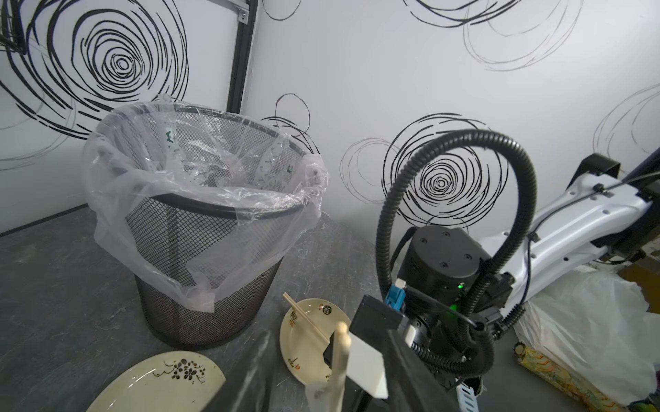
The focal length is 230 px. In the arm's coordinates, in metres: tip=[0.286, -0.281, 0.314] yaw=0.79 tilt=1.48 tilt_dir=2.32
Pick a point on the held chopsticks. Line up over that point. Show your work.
Held chopsticks: at (339, 353)
Going straight down, the gripper lands at: (328, 338)
Gap right in the picture ≈ 0.004 m
Gap up in the picture ≈ -0.006 m
Picture right, in the arm's axes = (cos(yaw), sin(yaw)) = (cos(0.79), sin(0.79)) = (0.704, 0.710)
Picture up, in the arm's axes = (-sin(yaw), cos(yaw)) = (-0.710, 0.704)
Move = gap right × picture right + gap up × picture up = 0.004 × (0.704, 0.710) + (-0.006) × (-0.710, 0.704) = (0.007, -0.001) m
Target = tip + move = (0.286, -0.281) + (0.007, -0.001) = (0.293, -0.282) m
Distance to move = √(0.007² + (-0.001)²) = 0.007 m
Lined up before the move (within 0.02 m)? 0.007 < 0.02, so yes
